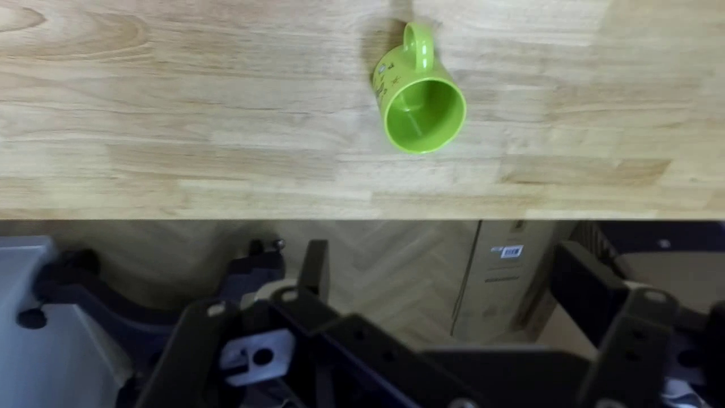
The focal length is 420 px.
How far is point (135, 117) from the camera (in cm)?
48.4
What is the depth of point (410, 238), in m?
1.664
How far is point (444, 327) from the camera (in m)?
2.112
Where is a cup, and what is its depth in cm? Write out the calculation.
Position in the image: (416, 107)
Opposite edges: (393, 48), (440, 147)
Span in the image = √((440 − 393)² + (147 − 48)²) = 110 px
Physical span ≈ 12.1 cm
Depth = focal length × physical span ÷ span in the image = 420 × 12.1 ÷ 110 = 46.2 cm
